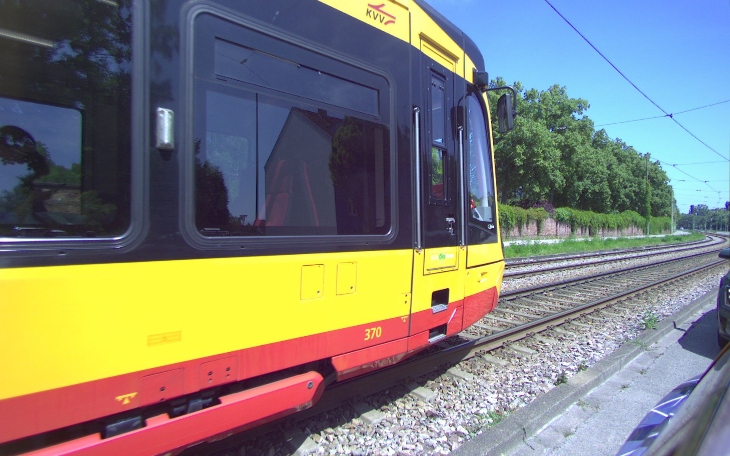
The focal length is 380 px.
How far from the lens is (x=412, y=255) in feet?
9.79

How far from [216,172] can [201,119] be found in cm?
265

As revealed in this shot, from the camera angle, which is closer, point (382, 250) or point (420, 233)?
point (382, 250)

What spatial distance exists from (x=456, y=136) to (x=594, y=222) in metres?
46.1

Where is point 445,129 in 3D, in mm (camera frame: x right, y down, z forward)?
(792, -845, 3507)

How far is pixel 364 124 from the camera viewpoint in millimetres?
2748

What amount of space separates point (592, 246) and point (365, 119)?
77.2 feet

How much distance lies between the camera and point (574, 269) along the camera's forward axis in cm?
1298

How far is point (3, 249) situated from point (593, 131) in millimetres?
63528

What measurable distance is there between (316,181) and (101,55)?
6.62ft

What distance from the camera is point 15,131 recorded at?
156 cm

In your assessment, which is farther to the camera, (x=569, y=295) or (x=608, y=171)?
(x=608, y=171)

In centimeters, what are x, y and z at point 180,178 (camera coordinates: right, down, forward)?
(-164, -40, 346)

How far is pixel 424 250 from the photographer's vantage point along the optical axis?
124 inches

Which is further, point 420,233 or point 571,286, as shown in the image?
point 571,286

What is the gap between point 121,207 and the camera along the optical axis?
1704 mm

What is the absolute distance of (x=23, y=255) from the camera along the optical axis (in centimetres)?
149

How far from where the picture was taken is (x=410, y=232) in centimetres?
297

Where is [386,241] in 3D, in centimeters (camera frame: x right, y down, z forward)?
(19, 12, 281)

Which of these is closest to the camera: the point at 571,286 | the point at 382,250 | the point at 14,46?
the point at 14,46

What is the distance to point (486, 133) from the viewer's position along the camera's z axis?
422cm

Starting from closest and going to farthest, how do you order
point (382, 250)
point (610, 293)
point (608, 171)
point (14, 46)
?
point (14, 46), point (382, 250), point (610, 293), point (608, 171)

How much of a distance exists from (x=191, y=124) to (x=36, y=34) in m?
2.89
